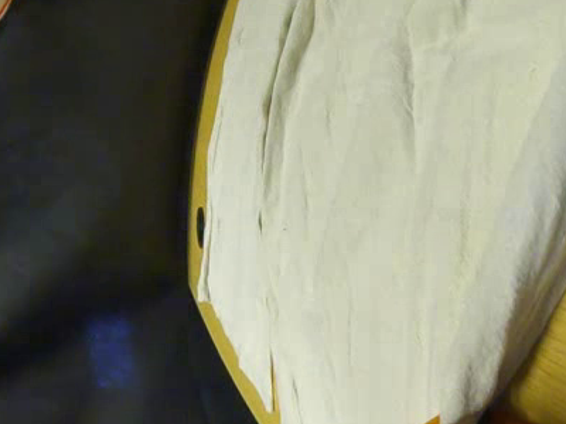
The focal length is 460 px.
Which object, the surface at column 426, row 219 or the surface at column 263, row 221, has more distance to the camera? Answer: the surface at column 263, row 221
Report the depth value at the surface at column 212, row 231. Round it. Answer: ~50 centimetres
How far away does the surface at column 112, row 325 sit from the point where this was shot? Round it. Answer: ~69 centimetres
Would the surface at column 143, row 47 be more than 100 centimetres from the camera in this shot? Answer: nope
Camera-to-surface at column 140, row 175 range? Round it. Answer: ~68 centimetres
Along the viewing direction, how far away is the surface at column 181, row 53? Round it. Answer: ~66 centimetres
